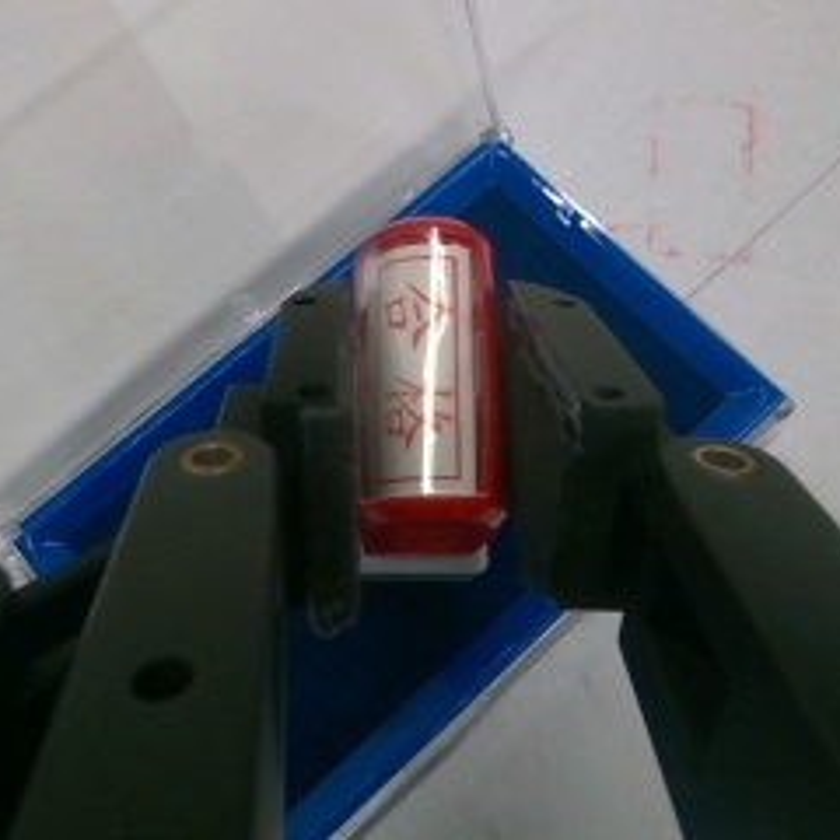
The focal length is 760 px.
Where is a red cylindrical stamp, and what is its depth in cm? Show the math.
Pixel: (428, 376)
Edge pixels: (427, 218), (427, 572)
Span in the image = 572 - 218 = 354 px
Actual span: about 5.3 cm
Depth = focal length * actual span / span in the image = 760 * 5.3 / 354 = 11.4 cm
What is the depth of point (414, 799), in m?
0.15
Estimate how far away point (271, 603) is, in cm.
6.4
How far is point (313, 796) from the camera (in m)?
0.14
